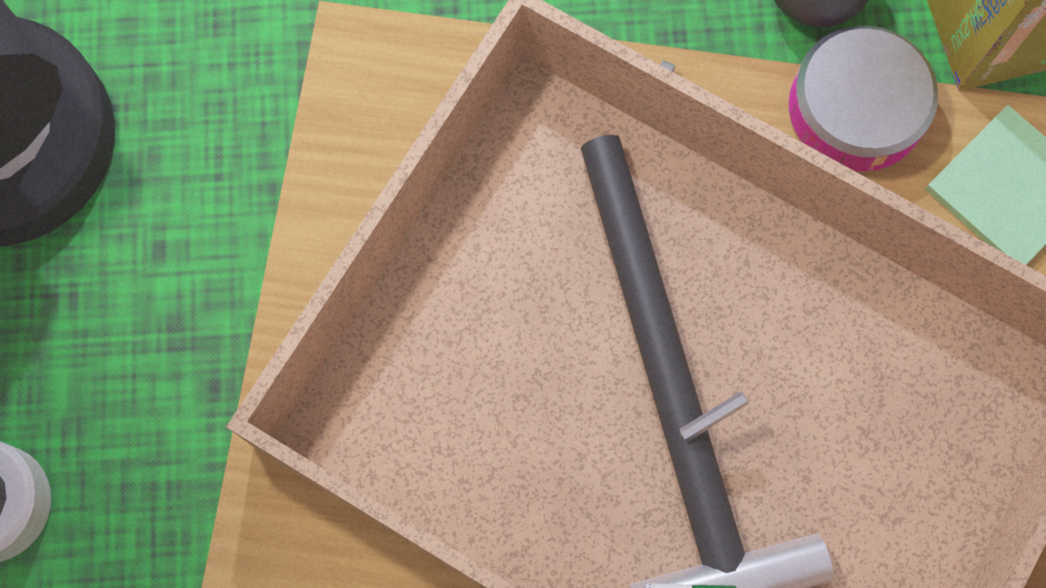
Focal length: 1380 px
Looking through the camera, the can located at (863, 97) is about eighty-two centimetres away.
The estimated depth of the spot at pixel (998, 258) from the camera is seventy-five centimetres.
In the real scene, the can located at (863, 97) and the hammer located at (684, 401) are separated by twenty-one centimetres, point to point.
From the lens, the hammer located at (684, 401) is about seventy-eight centimetres away.
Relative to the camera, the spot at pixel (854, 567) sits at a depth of seventy-eight centimetres.
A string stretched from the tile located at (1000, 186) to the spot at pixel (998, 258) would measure ten centimetres.
